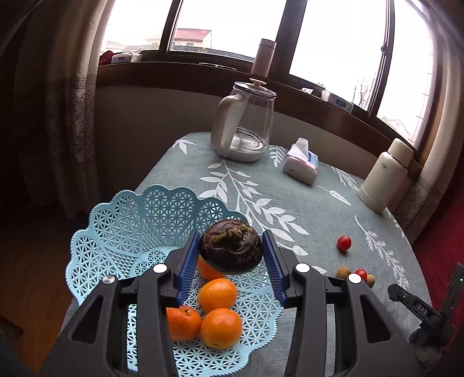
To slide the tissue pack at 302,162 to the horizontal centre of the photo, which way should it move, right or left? Left
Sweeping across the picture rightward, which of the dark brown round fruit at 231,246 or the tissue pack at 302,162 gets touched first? The dark brown round fruit
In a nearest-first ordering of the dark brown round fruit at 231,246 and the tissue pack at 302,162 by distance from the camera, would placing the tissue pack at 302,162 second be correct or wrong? Correct
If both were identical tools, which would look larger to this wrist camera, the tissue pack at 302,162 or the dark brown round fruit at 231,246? The dark brown round fruit
